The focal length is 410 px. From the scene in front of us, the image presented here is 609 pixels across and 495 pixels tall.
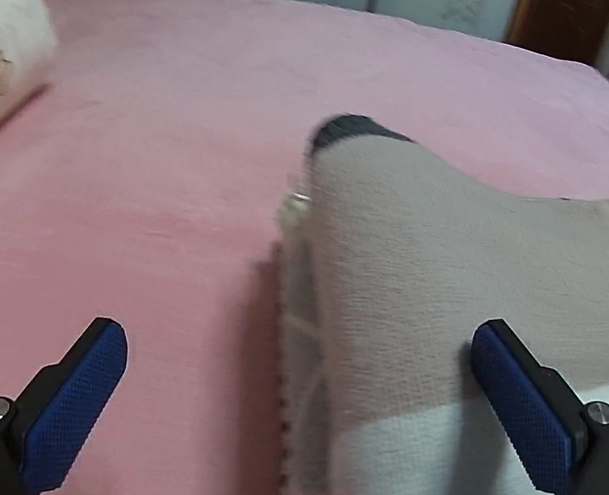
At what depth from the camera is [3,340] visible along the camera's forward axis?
0.859 ft

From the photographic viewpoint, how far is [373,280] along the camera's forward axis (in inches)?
5.88

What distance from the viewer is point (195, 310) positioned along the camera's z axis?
0.324 meters

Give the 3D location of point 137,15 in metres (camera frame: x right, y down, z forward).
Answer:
(-0.430, -0.588, 0.866)

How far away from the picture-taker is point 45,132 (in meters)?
0.463

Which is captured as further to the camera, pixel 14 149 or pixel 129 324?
pixel 14 149

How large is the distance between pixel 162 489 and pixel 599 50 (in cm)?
338.4

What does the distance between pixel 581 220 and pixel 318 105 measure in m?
0.482

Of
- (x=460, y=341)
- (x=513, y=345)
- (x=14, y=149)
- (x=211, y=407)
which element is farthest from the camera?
(x=14, y=149)

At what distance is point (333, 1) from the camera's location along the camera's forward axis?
1647mm

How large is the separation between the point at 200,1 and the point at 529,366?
122.7 cm

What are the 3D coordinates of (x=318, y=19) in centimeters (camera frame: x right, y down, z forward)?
(4.2, -60.8, 97.9)

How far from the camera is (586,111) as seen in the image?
32.69 inches

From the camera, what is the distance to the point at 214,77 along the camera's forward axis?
644mm

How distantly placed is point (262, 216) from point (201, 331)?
5.77 inches

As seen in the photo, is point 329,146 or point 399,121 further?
point 399,121

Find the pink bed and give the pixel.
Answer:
(176, 127)

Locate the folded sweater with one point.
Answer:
[463,274]

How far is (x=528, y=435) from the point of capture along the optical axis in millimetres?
76
